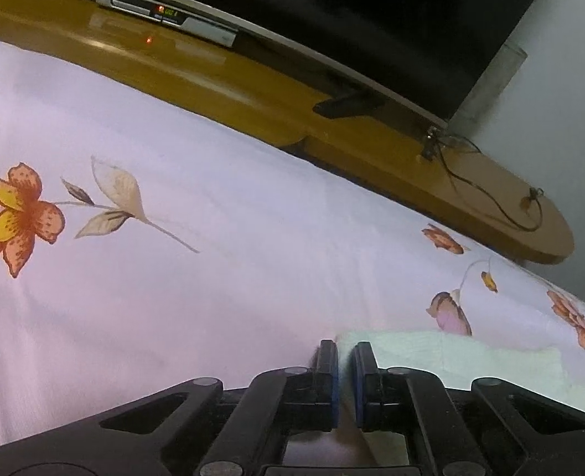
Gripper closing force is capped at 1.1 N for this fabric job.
Give me the range from the camera to the point at x=175, y=372. In centimeters, please.

11.6

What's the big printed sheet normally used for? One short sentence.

It's used to cover a mattress.

does the point at x=260, y=335 sit closer to the lens than the point at x=514, y=337 does
(yes/no)

Yes.

At what distance from the camera does the floral bedsheet located at x=133, y=313 appear? In centimeters, please.

12.5

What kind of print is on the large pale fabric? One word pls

Floral

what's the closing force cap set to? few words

1.1 N

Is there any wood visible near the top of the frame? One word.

Yes

